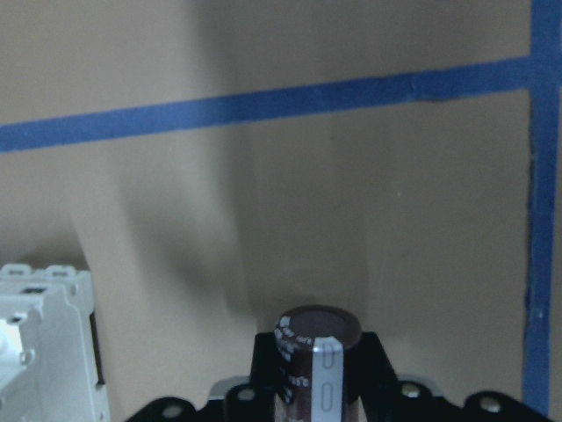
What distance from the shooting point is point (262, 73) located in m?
0.138

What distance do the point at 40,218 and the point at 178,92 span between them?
73 millimetres

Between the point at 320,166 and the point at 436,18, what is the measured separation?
0.060 meters

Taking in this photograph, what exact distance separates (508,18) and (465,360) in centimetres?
12.6

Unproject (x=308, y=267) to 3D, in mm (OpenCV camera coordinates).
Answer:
(9, 22, 154)

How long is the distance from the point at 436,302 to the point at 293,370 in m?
0.062

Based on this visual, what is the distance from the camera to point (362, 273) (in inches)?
6.06

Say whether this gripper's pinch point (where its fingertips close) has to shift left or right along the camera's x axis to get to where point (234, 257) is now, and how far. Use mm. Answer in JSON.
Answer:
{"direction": "left", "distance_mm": 31}

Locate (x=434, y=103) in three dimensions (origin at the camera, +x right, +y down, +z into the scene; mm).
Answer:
(51, -36, 137)

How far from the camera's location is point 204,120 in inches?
5.60

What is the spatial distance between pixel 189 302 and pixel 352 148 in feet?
0.284

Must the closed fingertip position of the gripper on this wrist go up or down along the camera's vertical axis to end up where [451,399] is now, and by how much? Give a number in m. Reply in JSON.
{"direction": "down", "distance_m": 0.019}

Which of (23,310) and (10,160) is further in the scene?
(10,160)

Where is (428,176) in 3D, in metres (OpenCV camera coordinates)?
(0.051, -0.012, 0.144)

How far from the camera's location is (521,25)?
0.427ft

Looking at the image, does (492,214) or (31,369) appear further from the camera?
(492,214)

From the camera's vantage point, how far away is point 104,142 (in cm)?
14.6

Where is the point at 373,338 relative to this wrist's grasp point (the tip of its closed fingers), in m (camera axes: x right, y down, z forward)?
(0.021, -0.011, -0.009)

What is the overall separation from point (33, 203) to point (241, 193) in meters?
0.079

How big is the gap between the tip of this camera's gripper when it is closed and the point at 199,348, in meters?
0.047

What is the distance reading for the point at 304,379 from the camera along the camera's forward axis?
13.0 centimetres

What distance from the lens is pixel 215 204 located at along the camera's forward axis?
15.0 cm

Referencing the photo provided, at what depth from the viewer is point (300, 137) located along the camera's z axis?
14.2 cm

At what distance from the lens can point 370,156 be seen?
14.3 cm
